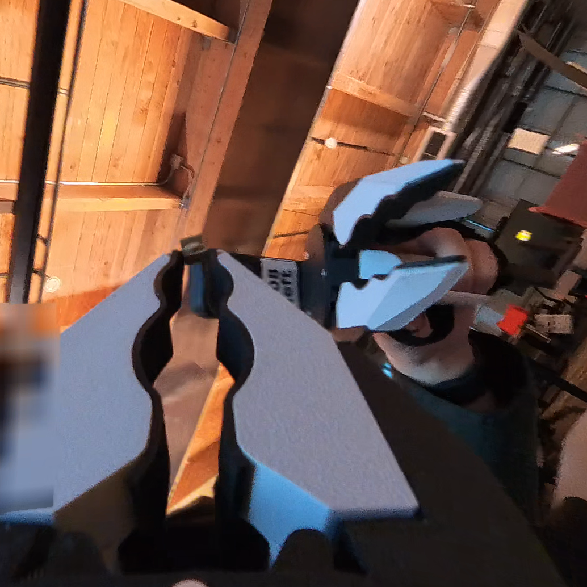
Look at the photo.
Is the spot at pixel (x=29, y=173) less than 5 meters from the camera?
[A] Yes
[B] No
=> A
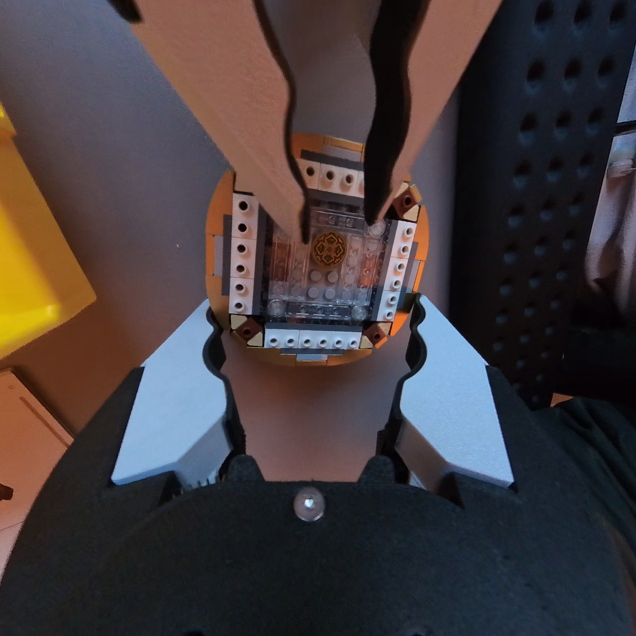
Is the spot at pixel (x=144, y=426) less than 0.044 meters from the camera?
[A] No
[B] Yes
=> A
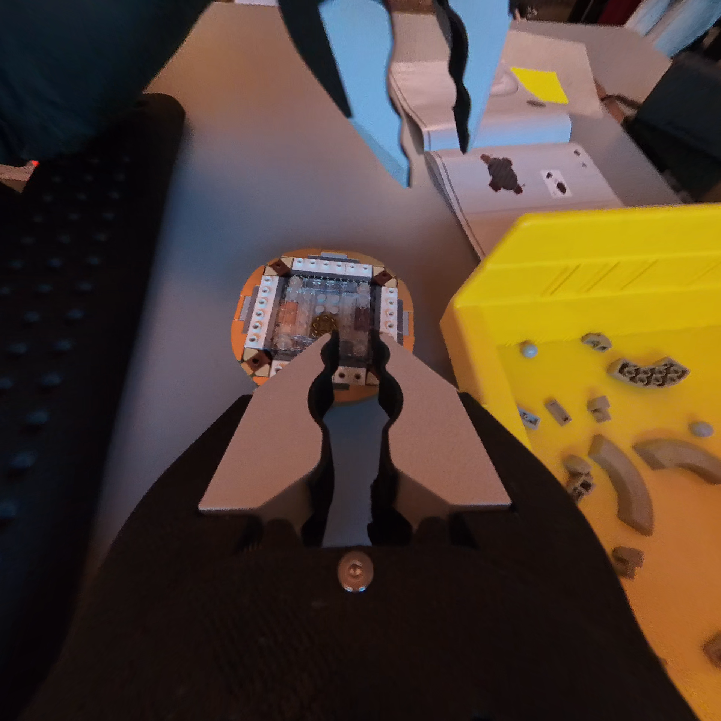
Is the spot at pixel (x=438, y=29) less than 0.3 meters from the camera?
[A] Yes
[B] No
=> B
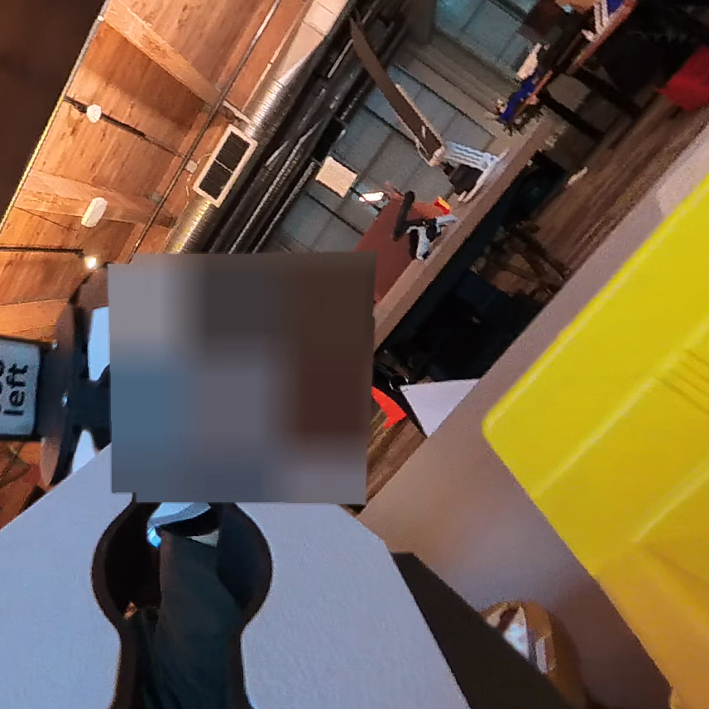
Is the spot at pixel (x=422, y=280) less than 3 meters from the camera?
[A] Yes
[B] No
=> A
